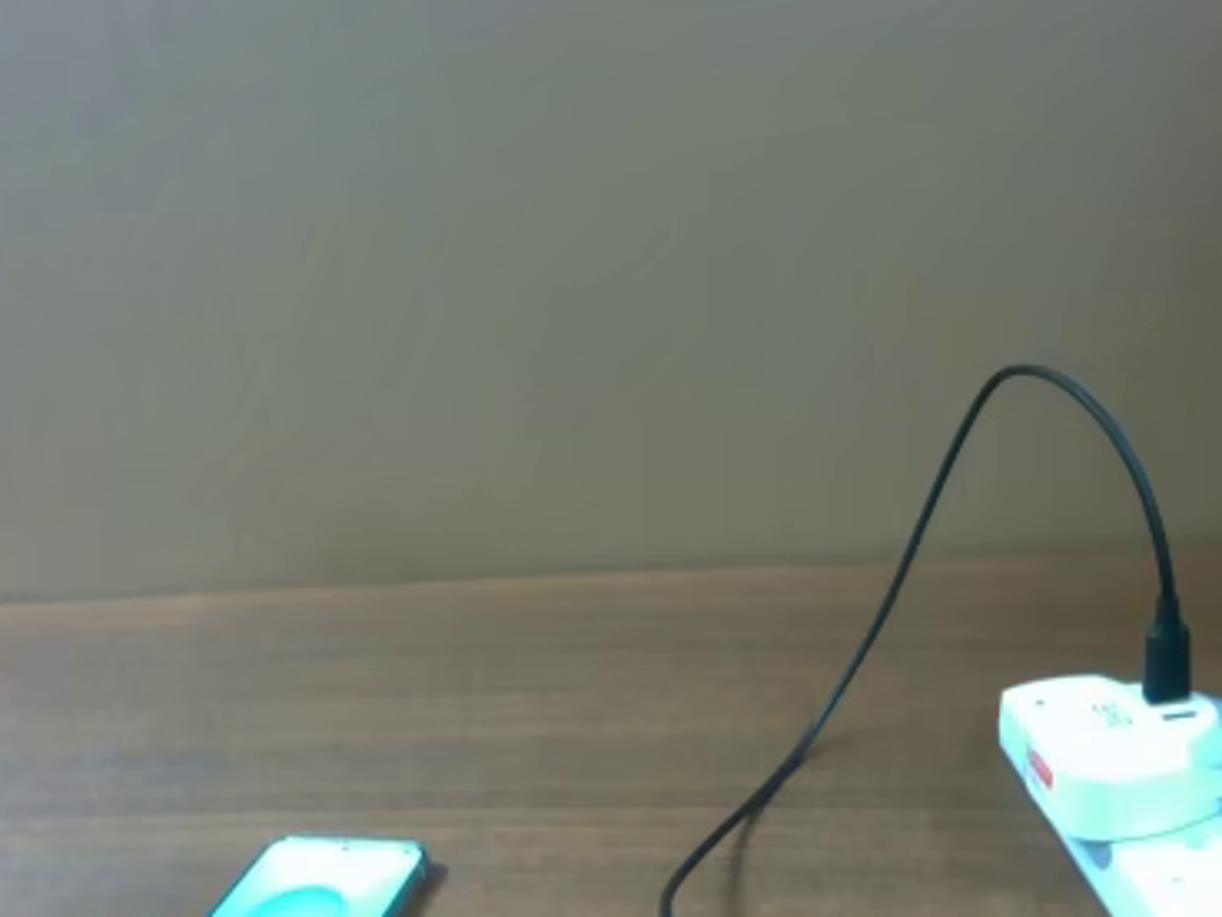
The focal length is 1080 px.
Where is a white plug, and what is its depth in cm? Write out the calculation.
Location: (1130, 765)
Edge pixels: (1129, 686), (1129, 838)
Span in pixels = 838 - 686 = 152 px
Real span ≈ 5.2 cm
Depth = focal length * real span / span in pixels = 1080 * 5.2 / 152 = 36.9 cm
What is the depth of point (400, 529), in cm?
66.0
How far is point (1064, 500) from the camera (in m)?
0.615
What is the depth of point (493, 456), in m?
0.634
